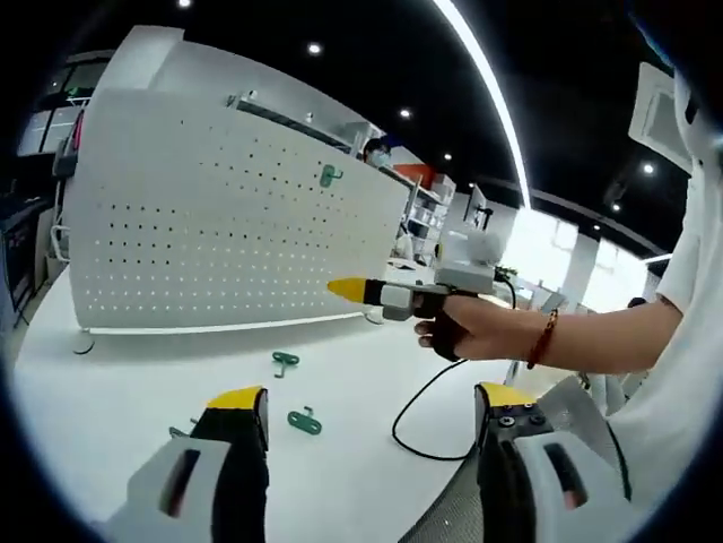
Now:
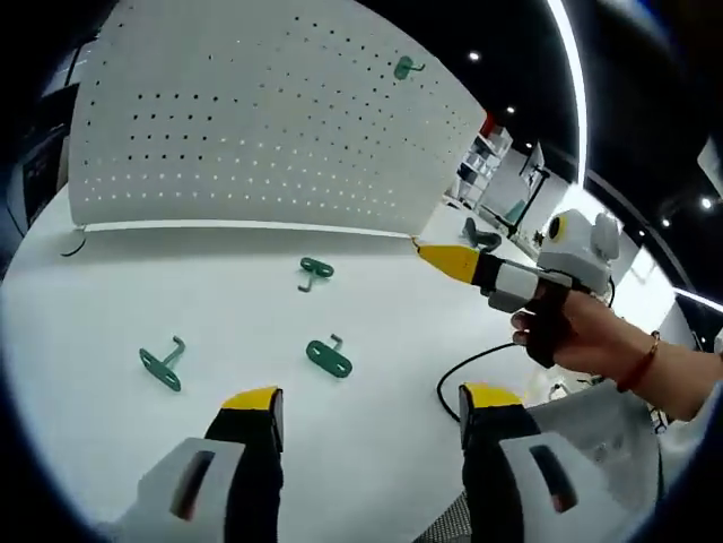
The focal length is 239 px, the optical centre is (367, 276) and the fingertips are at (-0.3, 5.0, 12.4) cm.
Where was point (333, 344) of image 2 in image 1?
[306, 413]
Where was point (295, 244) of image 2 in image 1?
[266, 343]
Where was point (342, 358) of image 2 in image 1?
[314, 420]
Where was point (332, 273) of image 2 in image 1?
[298, 360]
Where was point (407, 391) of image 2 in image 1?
[368, 437]
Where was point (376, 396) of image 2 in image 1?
[344, 444]
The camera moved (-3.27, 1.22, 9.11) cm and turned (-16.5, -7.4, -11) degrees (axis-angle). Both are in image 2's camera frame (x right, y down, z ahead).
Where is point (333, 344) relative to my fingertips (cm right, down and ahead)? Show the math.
In image 1: (306, 413)
Lens distortion: too large to triangulate
Depth: about 23.2 cm
Right of the camera: about -3.5 cm
Down from the camera: about 6.8 cm
Offset = (right, down, depth) - fingertips = (-3.5, 6.8, 23.2) - (-0.3, 5.0, 12.4) = (-3.2, 1.8, 10.8) cm
If I closed now, would that point be between the fingertips? no
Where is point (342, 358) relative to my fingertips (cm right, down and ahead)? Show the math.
In image 1: (314, 420)
Lens distortion: too large to triangulate
Depth: about 19.8 cm
Right of the camera: about -2.1 cm
Down from the camera: about 7.0 cm
Offset = (right, down, depth) - fingertips = (-2.1, 7.0, 19.8) - (-0.3, 5.0, 12.4) = (-1.8, 2.0, 7.4) cm
If I closed now, would that point be between the fingertips? no
